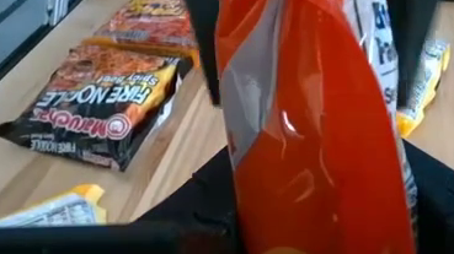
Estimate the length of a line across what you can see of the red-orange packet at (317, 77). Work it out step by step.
Real size ≈ 3.0 cm
Edges: (220, 92), (396, 65)
Size in pixels = √((396 - 220)² + (92 - 65)²) = 178 px
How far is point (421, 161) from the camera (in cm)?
8.3
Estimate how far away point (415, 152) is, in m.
0.087
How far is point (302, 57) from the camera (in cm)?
6.2
